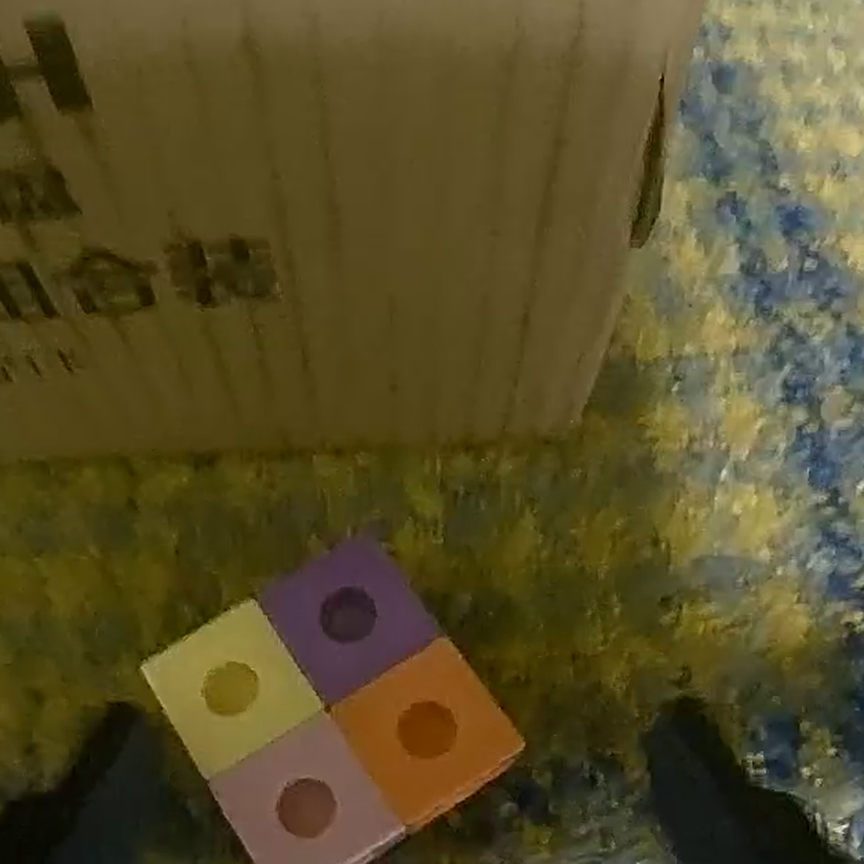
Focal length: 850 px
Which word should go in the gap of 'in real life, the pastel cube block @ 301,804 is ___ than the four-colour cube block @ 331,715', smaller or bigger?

Smaller.

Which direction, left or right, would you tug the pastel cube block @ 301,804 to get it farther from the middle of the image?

Left.

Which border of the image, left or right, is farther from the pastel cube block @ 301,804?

Right.

